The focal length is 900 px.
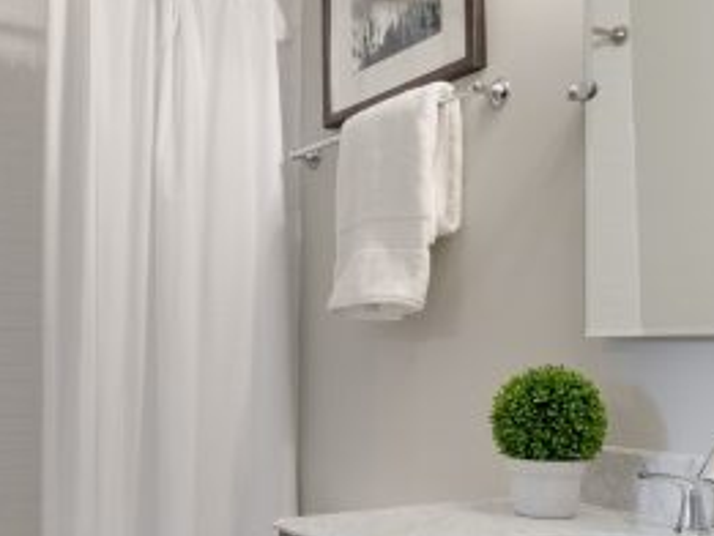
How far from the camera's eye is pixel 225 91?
2051 millimetres

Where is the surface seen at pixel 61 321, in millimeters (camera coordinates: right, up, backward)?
(-624, -113, -1834)

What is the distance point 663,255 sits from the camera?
1343 mm

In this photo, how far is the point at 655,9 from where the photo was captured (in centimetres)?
138

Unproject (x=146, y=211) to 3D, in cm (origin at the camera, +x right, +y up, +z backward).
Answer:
(-46, 12, -192)

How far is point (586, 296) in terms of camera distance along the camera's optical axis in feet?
4.68

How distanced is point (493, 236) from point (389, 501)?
0.60m

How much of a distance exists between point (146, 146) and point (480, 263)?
0.78 meters

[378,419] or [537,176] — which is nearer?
[537,176]

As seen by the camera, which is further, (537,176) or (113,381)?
(113,381)

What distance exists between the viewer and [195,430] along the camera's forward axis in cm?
193

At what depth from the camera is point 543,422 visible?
132 centimetres

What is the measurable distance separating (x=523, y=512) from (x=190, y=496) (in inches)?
32.4

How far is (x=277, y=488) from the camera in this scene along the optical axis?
2.04 m

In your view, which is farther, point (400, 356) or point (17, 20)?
point (17, 20)

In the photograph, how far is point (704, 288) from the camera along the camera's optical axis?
129 centimetres

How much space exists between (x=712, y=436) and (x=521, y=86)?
66 centimetres

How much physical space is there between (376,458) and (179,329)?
503 millimetres

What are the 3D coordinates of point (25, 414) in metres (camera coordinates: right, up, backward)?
(-0.99, -0.44, -2.57)

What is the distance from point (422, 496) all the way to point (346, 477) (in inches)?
10.4

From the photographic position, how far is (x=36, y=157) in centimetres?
264

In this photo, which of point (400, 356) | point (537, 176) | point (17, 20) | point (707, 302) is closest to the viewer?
point (707, 302)

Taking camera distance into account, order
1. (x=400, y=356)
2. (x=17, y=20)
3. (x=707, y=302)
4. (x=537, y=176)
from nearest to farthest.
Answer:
(x=707, y=302) < (x=537, y=176) < (x=400, y=356) < (x=17, y=20)
